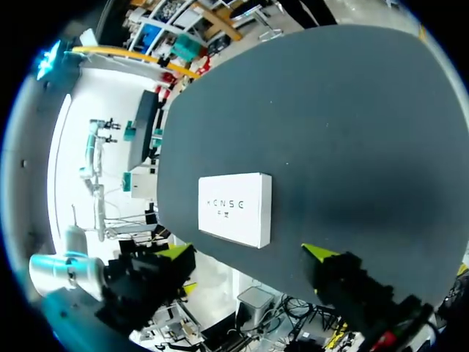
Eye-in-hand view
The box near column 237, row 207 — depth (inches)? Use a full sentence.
The estimated depth of the box near column 237, row 207 from the camera is 12.8 in.
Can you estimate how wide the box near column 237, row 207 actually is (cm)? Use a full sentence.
From the image, the width of the box near column 237, row 207 is estimated at 14.9 cm.
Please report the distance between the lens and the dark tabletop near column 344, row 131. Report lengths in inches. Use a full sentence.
From the viewpoint of this photo, the dark tabletop near column 344, row 131 is 8.6 in away.
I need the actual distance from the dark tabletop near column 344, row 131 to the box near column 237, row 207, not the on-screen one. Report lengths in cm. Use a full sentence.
The 3D distance between the dark tabletop near column 344, row 131 and the box near column 237, row 207 comes to 26.4 cm.
